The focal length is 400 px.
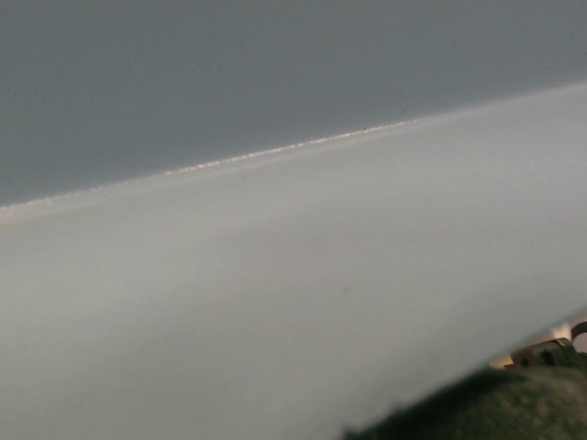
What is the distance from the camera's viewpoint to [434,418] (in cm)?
3.1

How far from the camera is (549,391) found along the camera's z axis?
3.2 centimetres

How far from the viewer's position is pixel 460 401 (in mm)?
32

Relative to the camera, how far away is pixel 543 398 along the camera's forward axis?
1.26 inches
